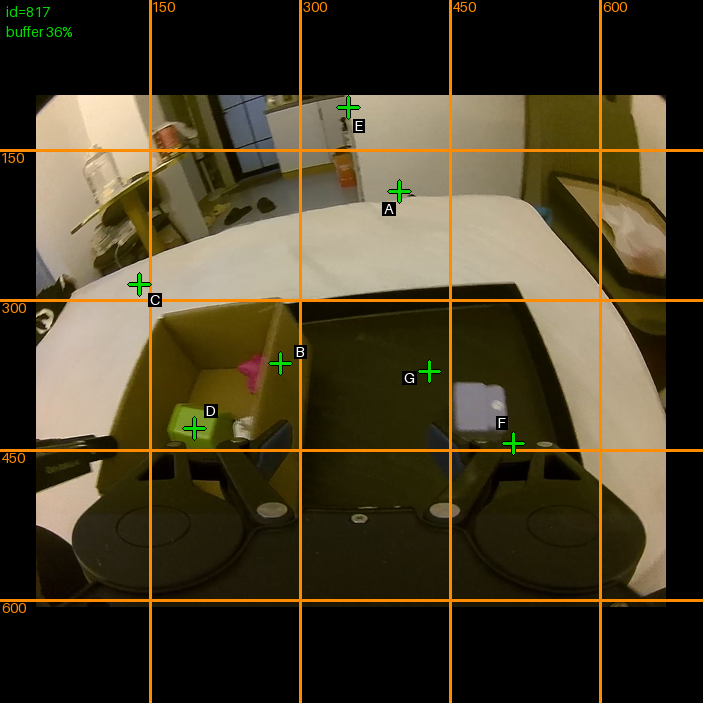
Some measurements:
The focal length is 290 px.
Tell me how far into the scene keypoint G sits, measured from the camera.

11.4 inches

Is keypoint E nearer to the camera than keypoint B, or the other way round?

keypoint B

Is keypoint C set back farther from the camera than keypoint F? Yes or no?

yes

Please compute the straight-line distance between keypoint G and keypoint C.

28.2 inches

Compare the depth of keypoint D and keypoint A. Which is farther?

keypoint A

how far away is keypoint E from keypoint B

56.3 inches

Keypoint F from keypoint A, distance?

59.8 inches

